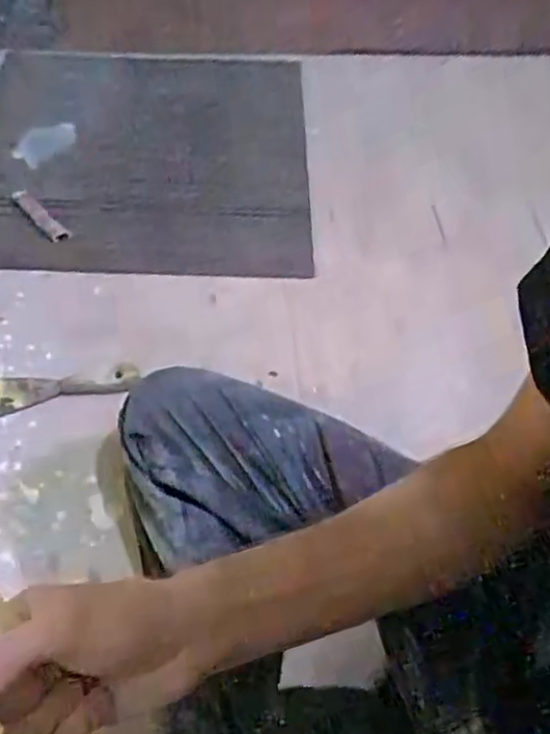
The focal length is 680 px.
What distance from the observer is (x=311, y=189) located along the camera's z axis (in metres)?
1.178

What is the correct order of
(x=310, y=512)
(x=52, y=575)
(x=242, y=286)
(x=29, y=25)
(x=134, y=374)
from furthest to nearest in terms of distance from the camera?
(x=29, y=25) > (x=242, y=286) > (x=134, y=374) > (x=52, y=575) > (x=310, y=512)

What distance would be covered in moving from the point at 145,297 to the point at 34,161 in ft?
0.991

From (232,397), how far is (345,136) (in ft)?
2.428

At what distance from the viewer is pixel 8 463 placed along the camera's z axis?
722 millimetres

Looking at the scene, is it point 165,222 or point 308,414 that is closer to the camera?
point 308,414

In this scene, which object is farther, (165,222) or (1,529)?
(165,222)

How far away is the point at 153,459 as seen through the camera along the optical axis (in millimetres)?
602

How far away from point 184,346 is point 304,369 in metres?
0.146

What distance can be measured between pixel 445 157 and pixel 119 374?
86.1 centimetres

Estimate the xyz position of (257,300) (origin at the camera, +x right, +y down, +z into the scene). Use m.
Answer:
(-0.022, -0.083, 0.865)

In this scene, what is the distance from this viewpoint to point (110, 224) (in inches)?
38.48

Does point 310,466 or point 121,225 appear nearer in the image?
point 310,466

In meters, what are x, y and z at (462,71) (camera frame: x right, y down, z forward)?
(0.327, -0.517, 1.239)

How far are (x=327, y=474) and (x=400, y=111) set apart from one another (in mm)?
891

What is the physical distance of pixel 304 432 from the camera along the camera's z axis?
1.980ft

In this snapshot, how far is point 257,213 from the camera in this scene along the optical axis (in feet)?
3.731

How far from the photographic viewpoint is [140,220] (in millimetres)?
1040

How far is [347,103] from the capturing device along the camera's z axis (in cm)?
121.5

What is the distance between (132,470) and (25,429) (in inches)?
7.77

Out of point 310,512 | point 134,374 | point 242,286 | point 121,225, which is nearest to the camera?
point 310,512

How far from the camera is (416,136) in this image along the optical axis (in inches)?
51.51

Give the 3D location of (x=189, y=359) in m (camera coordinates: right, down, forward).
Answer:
(-0.102, -0.008, 0.807)
